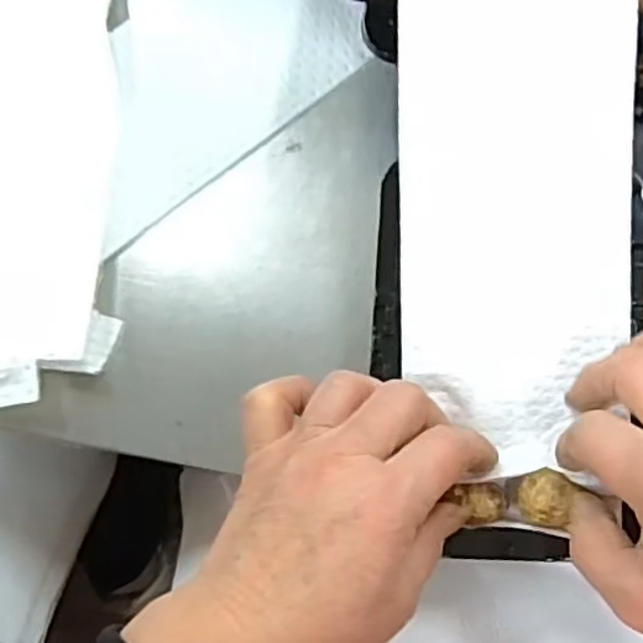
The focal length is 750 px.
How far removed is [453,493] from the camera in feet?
1.06

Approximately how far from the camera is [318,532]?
26.0 cm

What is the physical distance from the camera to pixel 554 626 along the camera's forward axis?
34.5cm

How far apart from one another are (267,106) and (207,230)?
0.08m

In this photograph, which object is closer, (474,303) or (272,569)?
(272,569)

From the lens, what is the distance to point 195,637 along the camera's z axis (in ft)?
0.84

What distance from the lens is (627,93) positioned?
13.27 inches

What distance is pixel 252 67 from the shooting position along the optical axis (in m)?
0.46

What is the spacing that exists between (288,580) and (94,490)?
304 mm

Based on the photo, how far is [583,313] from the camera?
0.33 metres

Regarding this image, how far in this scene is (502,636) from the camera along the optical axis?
34.1cm

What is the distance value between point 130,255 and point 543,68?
222 millimetres

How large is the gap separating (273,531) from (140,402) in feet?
0.49

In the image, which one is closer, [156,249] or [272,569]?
[272,569]

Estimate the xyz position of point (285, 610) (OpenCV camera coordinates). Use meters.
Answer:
(-0.013, 0.099, 0.253)

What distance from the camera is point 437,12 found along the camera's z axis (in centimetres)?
35.8

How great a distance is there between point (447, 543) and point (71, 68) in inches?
12.60

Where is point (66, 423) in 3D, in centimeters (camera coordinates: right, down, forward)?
(-12.3, 5.4, 40.6)

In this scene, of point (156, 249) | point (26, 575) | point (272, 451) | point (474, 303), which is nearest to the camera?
point (272, 451)

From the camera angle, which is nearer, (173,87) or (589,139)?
(589,139)

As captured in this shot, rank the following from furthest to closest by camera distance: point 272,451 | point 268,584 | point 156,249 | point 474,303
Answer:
point 156,249 → point 474,303 → point 272,451 → point 268,584

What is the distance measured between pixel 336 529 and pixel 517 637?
14.6 centimetres

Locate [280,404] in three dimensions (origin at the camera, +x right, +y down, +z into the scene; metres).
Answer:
(-0.016, 0.035, 0.313)
